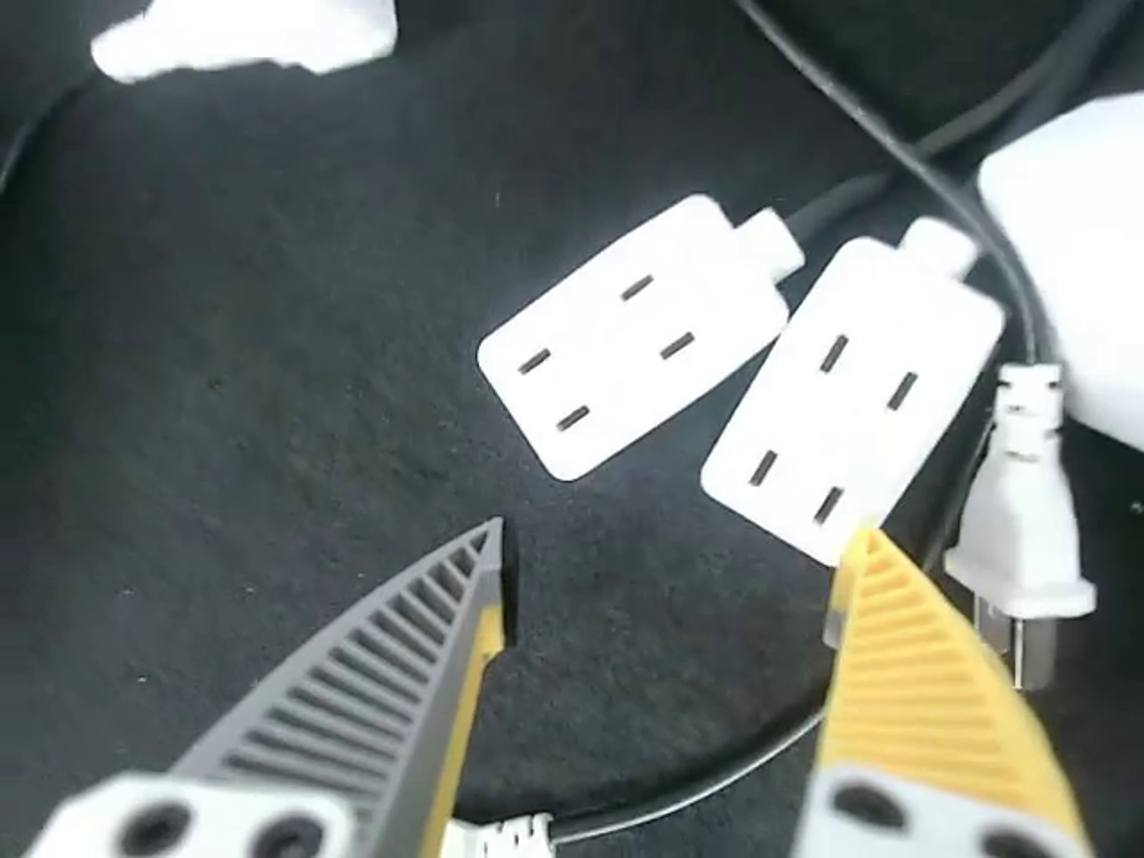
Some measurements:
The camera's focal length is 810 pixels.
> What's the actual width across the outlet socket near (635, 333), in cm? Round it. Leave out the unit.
3
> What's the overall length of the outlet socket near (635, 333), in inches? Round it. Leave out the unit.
2
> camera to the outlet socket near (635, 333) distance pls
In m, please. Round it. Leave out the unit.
0.13
